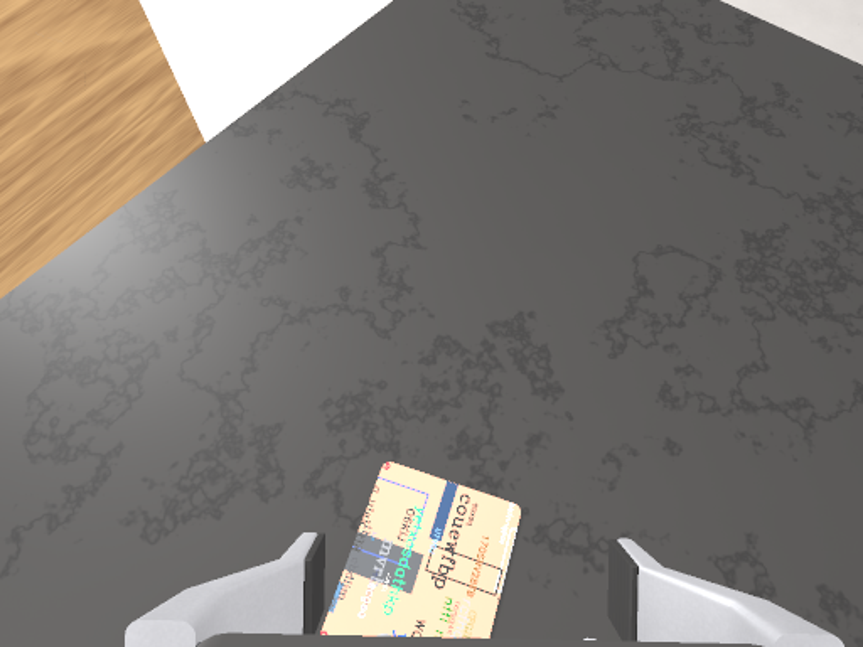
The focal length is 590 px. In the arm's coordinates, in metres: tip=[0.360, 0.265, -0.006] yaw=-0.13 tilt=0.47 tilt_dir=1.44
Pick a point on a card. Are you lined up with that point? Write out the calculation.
Card: pixel (425, 560)
Going straight down, the gripper lands at: (456, 584)
Error right in the picture ≈ -0.011 m
Error up in the picture ≈ 0.009 m
Picture right, in the arm's axes = (cos(yaw), sin(yaw)) = (cos(-0.13), sin(-0.13)) = (0.992, -0.130)
Picture up, in the arm's axes = (-sin(yaw), cos(yaw)) = (0.130, 0.992)
Move = error right × picture right + error up × picture up = -0.011 × (0.992, -0.130) + 0.009 × (0.130, 0.992) = (-0.010, 0.010) m
Target = tip + move = (0.360, 0.265) + (-0.010, 0.010) = (0.350, 0.275) m
Length of the move = √((-0.010)² + 0.010²) = 0.014 m
Lined up (within 0.02 m)? 0.014 < 0.02, so yes
